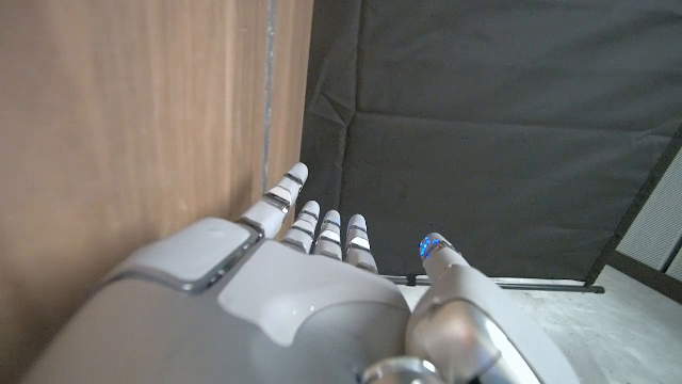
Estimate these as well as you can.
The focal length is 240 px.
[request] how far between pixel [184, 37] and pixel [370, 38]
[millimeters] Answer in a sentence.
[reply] I get 417mm.
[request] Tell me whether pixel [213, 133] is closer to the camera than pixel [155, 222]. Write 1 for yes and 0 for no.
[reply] 0
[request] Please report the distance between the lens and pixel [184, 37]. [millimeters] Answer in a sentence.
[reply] I'd estimate 101mm.
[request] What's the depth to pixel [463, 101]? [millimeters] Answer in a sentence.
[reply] It's 486mm away.
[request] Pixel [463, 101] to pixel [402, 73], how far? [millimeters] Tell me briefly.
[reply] Looks like 139mm.
